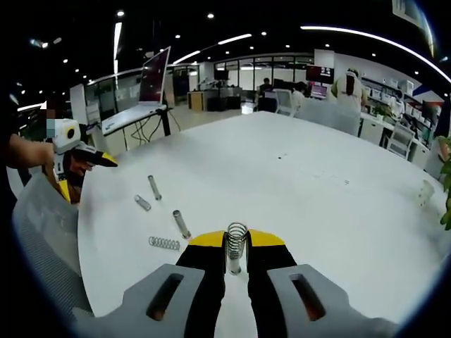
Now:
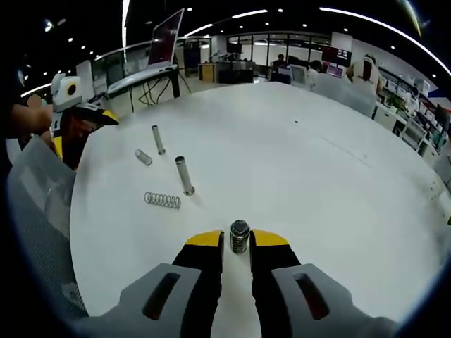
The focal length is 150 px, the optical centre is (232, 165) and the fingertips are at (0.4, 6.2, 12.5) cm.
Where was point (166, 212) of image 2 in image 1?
[168, 252]
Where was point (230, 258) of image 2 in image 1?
[228, 278]
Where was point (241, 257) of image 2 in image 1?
[238, 276]
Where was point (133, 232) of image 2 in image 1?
[141, 269]
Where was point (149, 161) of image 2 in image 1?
[148, 207]
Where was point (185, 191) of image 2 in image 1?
[183, 235]
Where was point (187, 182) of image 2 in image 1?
[184, 228]
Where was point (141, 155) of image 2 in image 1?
[141, 201]
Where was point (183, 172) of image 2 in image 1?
[180, 222]
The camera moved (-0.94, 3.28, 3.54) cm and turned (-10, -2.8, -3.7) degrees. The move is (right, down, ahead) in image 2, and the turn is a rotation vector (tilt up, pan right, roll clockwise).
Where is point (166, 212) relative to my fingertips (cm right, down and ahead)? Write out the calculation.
In image 1: (168, 252)
Lens distortion: too large to triangulate
Depth by eye ≈ 17.4 cm
Right of the camera ≈ -8.5 cm
Down from the camera ≈ 6.0 cm
Offset = (right, down, depth) - fingertips = (-8.5, 6.0, 17.4) - (0.4, 6.2, 12.5) = (-8.9, -0.2, 4.9) cm
Between the fingers? no
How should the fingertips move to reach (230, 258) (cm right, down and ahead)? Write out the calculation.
In image 1: (228, 278)
Lens distortion: too large to triangulate
Depth by eye ≈ 13.3 cm
Right of the camera ≈ -0.2 cm
Down from the camera ≈ 9.5 cm
Offset = (right, down, depth) - fingertips = (-0.2, 9.5, 13.3) - (0.4, 6.2, 12.5) = (-0.6, 3.3, 0.8) cm
Between the fingers? no
